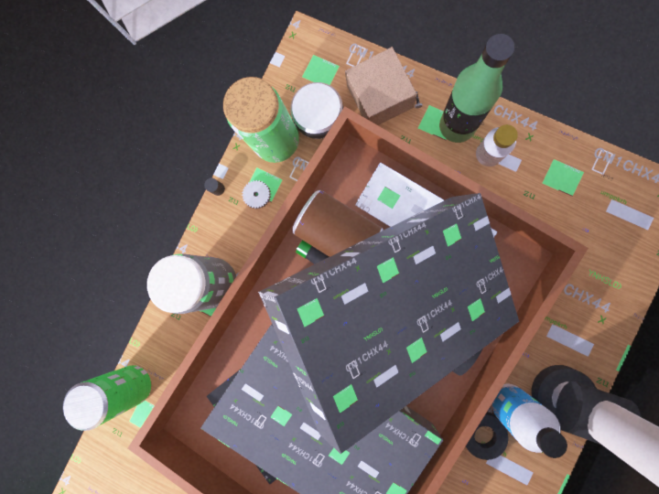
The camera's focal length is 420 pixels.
* **the can at (331, 224) depth from viewpoint (millimeters):** 557
* **depth at the spot at (253, 124) (millimeters):** 554
* **the bottle at (476, 91) observed depth (millimeters):** 514
* **viewer distance to the spot at (275, 415) (millimeters):** 573
* **closer to viewer the spot at (622, 48) vs the box at (302, 457):** box at (302, 457)
* **the spot at (167, 436) camera distance (millimeters):** 676
* **the spot at (270, 225) depth from viewpoint (millimeters):** 622
